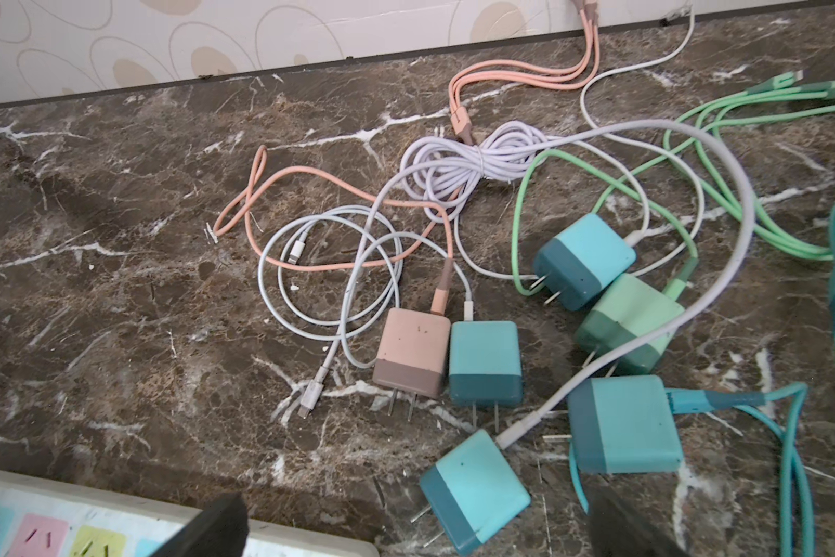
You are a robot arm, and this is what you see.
Operator: If you nudge a selection box from the multi-colour power strip to the teal plug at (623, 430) on this image using arrow keys, do you press right or left?
Robot: right
Operator: Gust hitting the multi-colour power strip on its outward-facing side: would it move right or left in the photo?
Robot: right
Operator: Cropping in from just one edge, from which edge, bottom or top, would the teal plug survive longer than the multi-colour power strip?
Robot: bottom
Operator: Copying the photo's arrangement of the teal charger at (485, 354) and the teal plug onto a shelf, which side would the teal charger occupy, right or left?
Robot: left
Operator: If the gripper must avoid moving toward the teal charger, should it shift left or right in the camera image?
Robot: left
